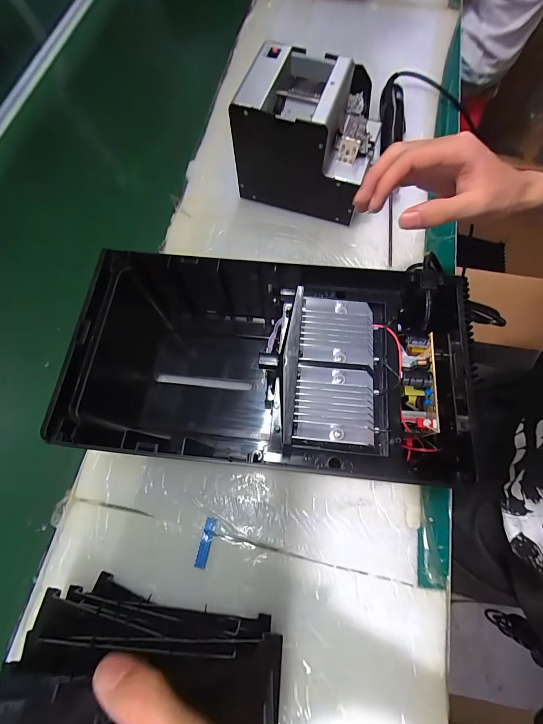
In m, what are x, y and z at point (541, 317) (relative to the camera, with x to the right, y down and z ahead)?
(0.725, -0.119, 0.850)

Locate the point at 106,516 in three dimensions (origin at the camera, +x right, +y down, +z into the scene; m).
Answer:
(-0.189, 0.176, 0.360)

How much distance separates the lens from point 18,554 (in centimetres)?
55.4

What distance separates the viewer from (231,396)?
397 mm

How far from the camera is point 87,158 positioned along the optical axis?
4.091 ft

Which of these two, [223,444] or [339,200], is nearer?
[223,444]

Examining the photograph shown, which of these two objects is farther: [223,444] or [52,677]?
[223,444]

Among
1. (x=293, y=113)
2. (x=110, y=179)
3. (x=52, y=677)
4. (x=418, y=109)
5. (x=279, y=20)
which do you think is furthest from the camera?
(x=110, y=179)

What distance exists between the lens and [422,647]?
312 millimetres

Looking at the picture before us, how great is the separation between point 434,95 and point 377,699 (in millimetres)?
871

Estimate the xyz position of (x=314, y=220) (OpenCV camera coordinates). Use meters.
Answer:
(0.067, -0.218, 0.486)

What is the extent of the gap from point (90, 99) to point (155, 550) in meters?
1.344

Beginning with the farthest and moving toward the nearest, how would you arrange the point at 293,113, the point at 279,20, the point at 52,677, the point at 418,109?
the point at 279,20 > the point at 418,109 > the point at 293,113 > the point at 52,677

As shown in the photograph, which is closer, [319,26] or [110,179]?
[319,26]

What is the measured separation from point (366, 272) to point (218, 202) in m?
0.308

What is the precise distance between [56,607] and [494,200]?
1.645 feet

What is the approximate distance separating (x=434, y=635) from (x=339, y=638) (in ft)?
0.307

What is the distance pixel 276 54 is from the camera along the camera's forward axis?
0.398m

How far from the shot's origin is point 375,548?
34.2 centimetres

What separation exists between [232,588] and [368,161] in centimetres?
54.8

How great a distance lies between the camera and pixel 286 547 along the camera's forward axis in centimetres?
34.7

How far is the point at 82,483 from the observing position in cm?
37.0

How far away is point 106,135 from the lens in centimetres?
117.7
